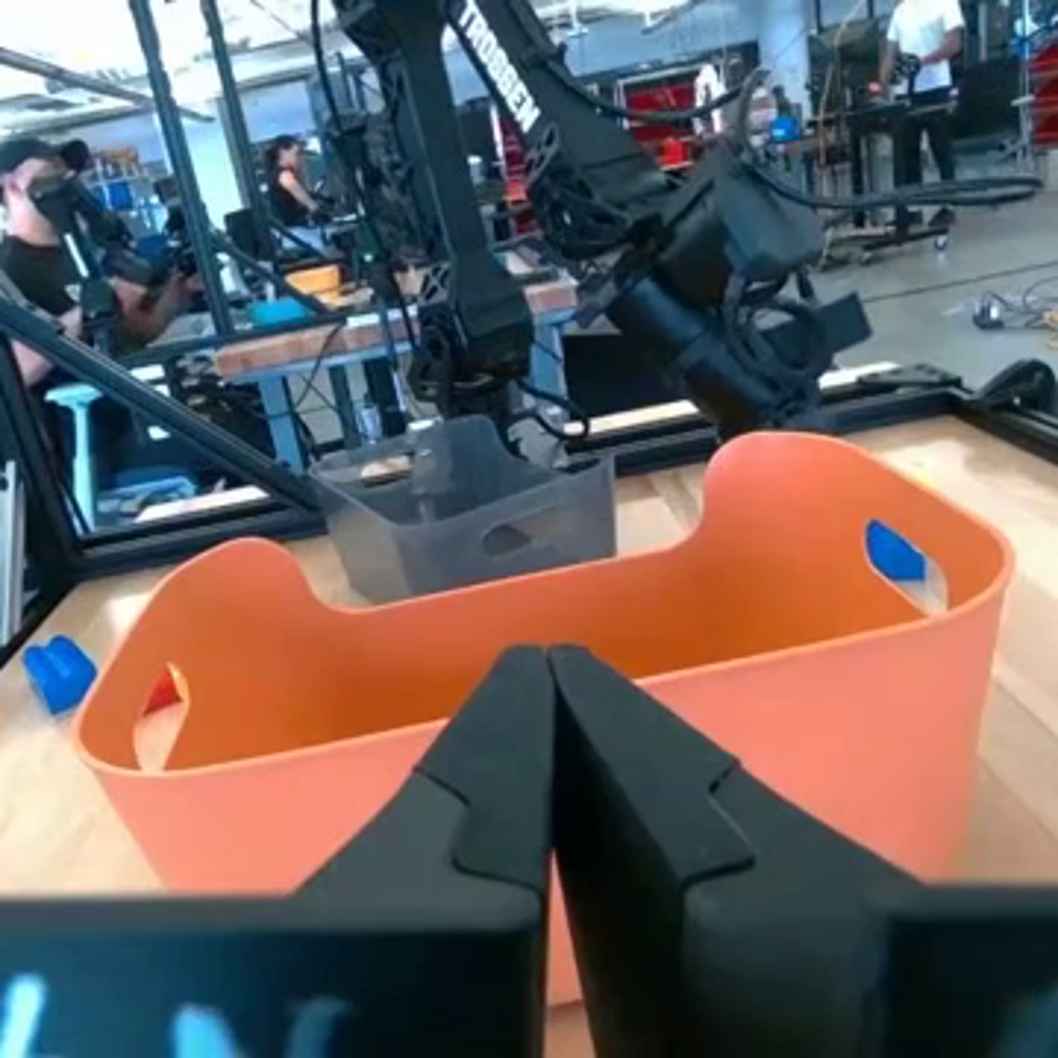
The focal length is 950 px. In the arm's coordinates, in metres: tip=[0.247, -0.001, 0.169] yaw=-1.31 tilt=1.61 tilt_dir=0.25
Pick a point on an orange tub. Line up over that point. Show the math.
Orange tub: at (753, 621)
Going straight down, the gripper lands: below the picture
Gap right in the picture ≈ 0.088 m
Gap up in the picture ≈ 0.278 m
Picture right, in the arm's axes = (cos(yaw), sin(yaw)) = (cos(-1.31), sin(-1.31)) = (0.258, -0.966)
Picture up, in the arm's axes = (-sin(yaw), cos(yaw)) = (0.966, 0.258)
Move = gap right · picture right + gap up · picture up = 0.088 · (0.258, -0.966) + 0.278 · (0.966, 0.258) = (0.291, -0.013) m
Target = tip + move = (0.247, -0.001) + (0.291, -0.013) = (0.538, -0.014) m
Length of the move = √(0.291² + (-0.013)²) = 0.291 m
Lined up already (within 0.02 m)? 0.291 ≥ 0.02, so no
